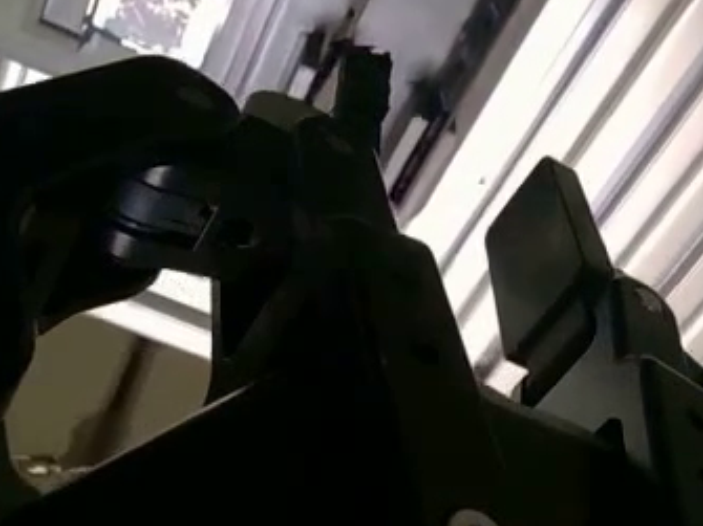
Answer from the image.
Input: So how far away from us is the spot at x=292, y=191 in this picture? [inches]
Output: Approx. 4.2 inches
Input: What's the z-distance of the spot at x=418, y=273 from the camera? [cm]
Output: Approx. 9.3 centimeters
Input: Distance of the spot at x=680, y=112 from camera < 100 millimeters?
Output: No
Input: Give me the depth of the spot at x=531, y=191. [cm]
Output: Approx. 14.6 centimeters
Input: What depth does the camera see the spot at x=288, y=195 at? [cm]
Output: Approx. 10.5 centimeters
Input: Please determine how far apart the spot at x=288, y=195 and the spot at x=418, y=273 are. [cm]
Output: Approx. 2.2 centimeters
